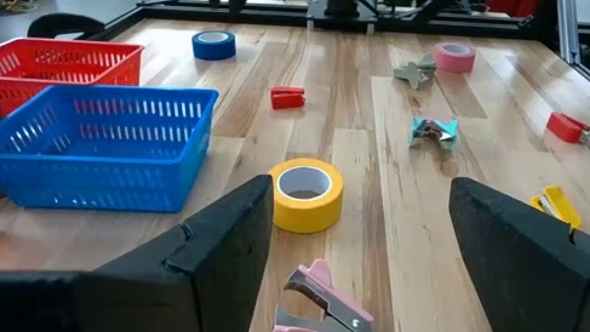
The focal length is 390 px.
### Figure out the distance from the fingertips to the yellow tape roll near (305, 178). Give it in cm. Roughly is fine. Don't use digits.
Twenty-one centimetres

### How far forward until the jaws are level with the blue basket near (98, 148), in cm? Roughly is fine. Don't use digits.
Twenty-five centimetres

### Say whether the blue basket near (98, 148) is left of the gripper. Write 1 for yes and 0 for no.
1

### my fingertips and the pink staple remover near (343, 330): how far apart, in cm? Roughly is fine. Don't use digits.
Fourteen centimetres

